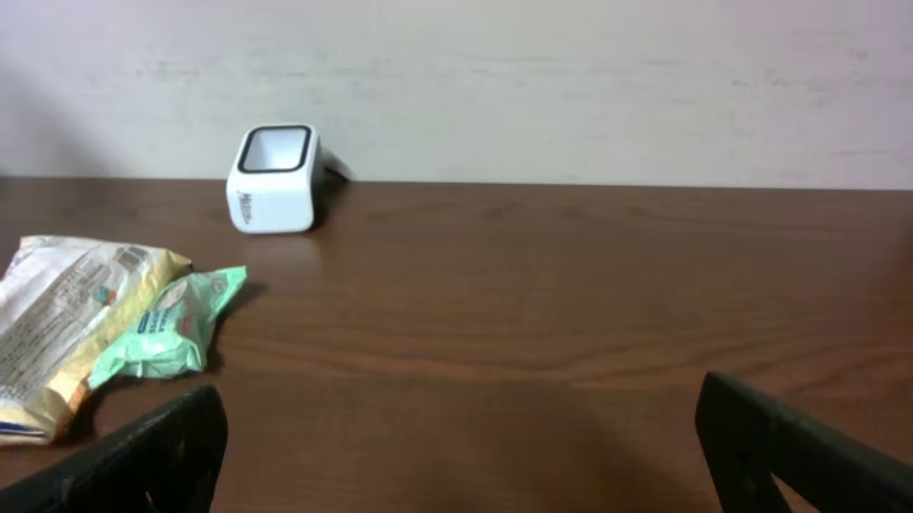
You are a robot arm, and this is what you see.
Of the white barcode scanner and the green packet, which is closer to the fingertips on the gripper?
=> the green packet
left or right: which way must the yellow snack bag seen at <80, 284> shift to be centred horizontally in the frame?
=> right
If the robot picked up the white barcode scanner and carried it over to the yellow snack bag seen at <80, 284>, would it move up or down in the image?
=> down
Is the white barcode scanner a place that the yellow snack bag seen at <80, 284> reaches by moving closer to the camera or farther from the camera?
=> farther
